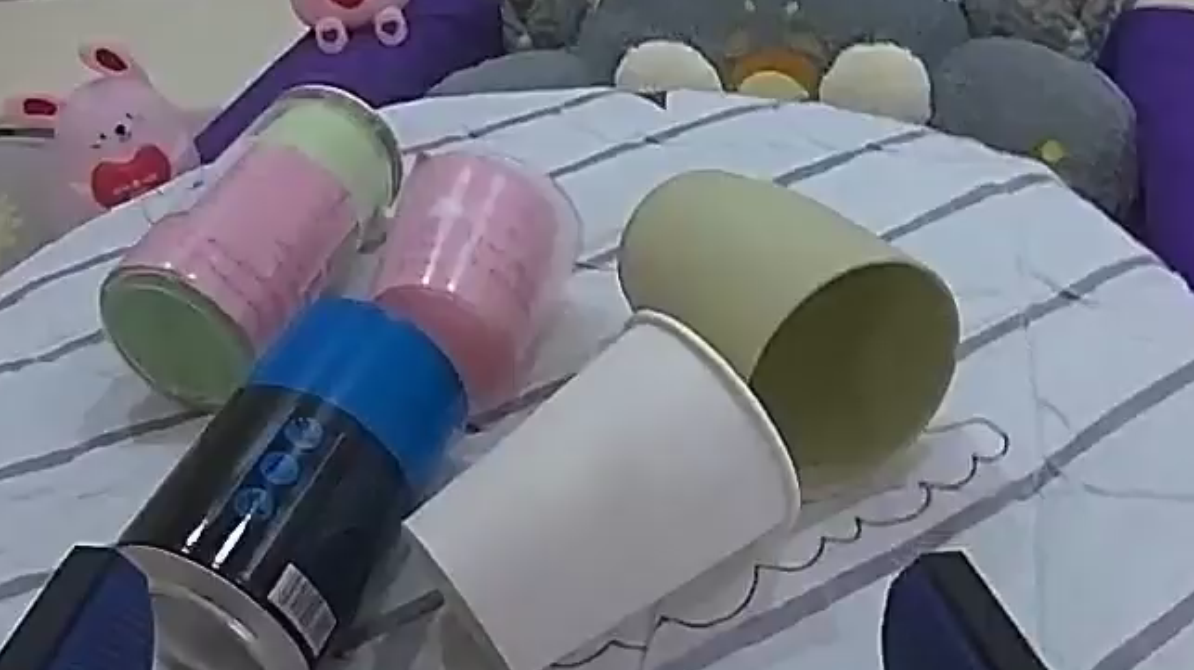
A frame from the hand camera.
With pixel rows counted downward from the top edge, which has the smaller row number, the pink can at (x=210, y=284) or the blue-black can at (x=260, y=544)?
The pink can

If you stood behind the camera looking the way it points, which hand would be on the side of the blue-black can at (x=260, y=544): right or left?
Left

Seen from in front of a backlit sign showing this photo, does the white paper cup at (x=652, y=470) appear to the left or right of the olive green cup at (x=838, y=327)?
Left

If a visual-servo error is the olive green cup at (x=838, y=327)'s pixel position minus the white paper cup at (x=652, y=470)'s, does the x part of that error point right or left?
Right

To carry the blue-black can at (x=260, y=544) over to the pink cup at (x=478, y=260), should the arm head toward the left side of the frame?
No

